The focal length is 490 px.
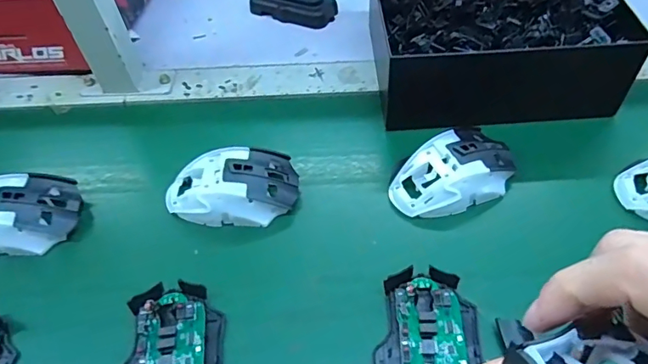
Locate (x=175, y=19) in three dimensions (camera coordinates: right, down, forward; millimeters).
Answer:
(-187, -206, 629)

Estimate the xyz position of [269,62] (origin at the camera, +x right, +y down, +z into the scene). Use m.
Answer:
(-0.062, -0.137, 0.567)

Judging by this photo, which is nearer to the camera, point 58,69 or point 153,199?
point 153,199

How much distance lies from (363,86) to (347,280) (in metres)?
0.231

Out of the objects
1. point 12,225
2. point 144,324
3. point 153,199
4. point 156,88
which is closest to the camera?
point 144,324

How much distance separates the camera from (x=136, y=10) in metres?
0.617

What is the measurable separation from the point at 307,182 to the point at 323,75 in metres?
0.154

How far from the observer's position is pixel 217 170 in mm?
423

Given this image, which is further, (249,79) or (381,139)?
(249,79)

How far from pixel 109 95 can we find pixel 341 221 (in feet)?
0.986

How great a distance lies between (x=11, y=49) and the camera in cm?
54.4

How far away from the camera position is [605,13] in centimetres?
44.9

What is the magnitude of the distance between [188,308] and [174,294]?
0.058 feet

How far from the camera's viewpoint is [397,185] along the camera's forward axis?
0.430m

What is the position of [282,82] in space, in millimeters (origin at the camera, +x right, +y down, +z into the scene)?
(-46, -109, 545)

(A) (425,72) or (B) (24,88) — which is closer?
(A) (425,72)

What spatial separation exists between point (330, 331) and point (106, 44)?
34.8cm

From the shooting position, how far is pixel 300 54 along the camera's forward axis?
57.3cm

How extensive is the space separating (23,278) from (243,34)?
35.7 cm

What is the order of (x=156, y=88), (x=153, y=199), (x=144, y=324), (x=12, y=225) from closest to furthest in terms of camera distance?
(x=144, y=324), (x=12, y=225), (x=153, y=199), (x=156, y=88)

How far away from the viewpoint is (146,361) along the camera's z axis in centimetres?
34.5

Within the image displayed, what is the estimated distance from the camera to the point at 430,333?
0.347 m

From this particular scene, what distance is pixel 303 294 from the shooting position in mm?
382
